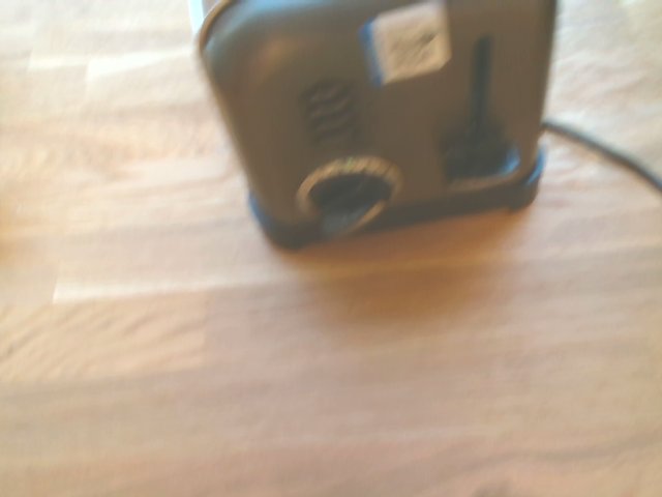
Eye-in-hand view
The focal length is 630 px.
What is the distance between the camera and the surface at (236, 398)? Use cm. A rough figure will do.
approx. 33 centimetres
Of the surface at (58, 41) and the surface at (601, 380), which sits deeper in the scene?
the surface at (58, 41)
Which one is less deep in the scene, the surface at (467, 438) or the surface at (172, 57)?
the surface at (467, 438)
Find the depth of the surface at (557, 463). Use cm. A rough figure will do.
approx. 30 centimetres
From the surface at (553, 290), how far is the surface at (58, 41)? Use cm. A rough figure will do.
approx. 37 centimetres
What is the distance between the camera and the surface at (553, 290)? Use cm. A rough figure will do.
approx. 34 centimetres
